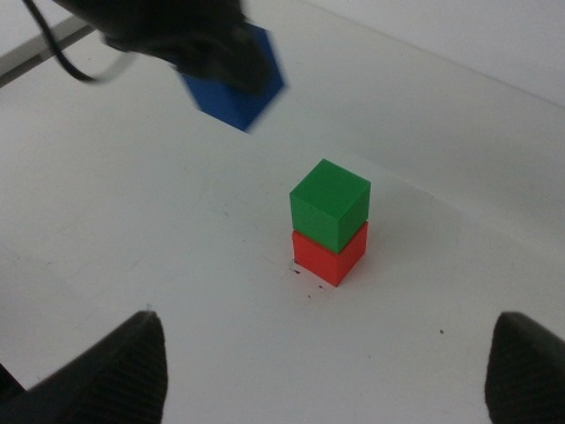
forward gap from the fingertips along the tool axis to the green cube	0.306 m
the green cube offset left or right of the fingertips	right 0.018 m
